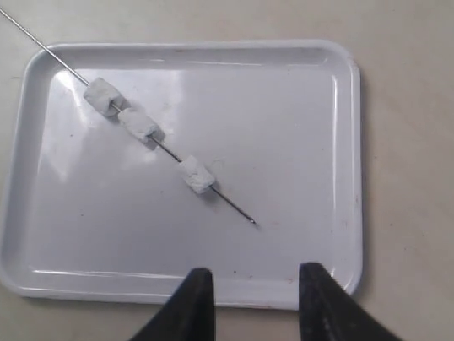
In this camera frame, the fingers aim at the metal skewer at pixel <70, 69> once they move up.
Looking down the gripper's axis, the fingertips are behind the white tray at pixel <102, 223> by 181 mm.
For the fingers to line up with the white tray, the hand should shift 110 mm left.
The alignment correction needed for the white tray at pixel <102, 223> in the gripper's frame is 110 mm left and 61 mm down.
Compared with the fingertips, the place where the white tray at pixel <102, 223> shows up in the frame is higher.
